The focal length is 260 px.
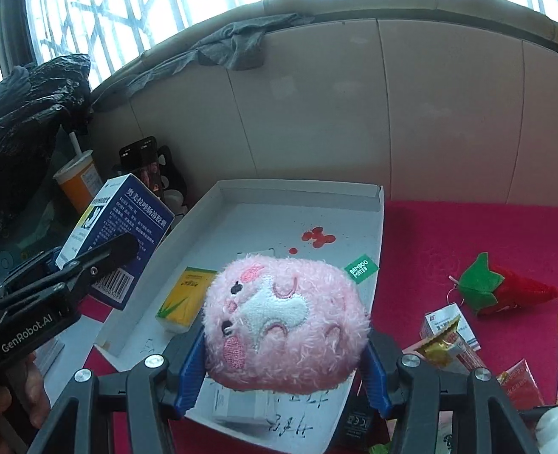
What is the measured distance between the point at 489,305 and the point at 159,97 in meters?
0.49

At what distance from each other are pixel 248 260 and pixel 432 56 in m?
0.30

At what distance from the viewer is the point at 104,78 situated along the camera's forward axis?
554 mm

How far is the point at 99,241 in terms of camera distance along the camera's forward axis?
134 mm

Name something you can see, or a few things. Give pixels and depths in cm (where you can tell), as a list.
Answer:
- yellow box (185,298): 24.7 cm
- pink plush toy (285,327): 8.2 cm
- black charger (355,421): 14.1 cm
- red strawberry plush (505,288)
- white box (239,408): 15.5 cm
- tray (268,217): 37.2 cm

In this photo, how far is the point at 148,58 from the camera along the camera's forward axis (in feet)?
1.04

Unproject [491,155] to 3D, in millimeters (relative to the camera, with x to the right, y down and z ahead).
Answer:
(287, -102, 260)

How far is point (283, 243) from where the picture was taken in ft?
1.07

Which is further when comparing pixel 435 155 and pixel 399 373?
pixel 435 155

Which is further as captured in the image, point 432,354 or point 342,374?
point 432,354

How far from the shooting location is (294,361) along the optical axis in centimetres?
7.6

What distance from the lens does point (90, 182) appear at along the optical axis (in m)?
0.36

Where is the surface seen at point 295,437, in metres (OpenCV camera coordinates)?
(0.012, 0.160, 0.153)

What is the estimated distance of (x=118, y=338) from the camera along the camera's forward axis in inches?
9.48

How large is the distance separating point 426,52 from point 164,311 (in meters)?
0.41

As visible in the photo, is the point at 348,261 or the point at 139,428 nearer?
the point at 139,428

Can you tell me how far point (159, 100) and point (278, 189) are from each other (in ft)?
0.79

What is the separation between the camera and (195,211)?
1.198ft
